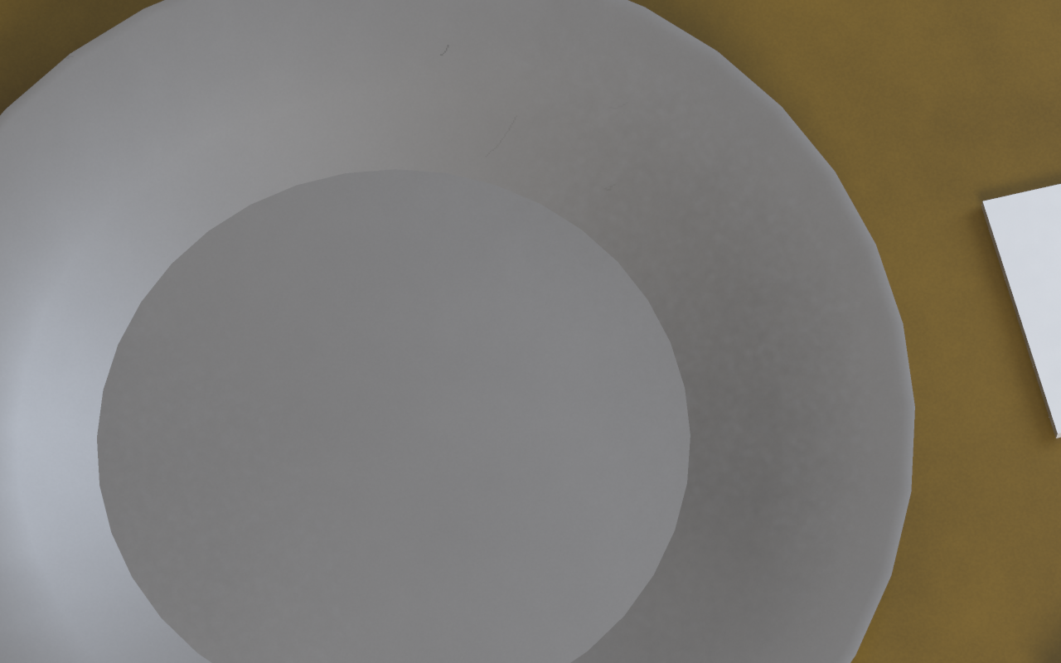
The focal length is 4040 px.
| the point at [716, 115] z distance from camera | 1014 mm. |
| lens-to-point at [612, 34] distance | 1022 mm. |
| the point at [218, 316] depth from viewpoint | 1006 mm. |
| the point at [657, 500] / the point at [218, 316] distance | 119 mm. |
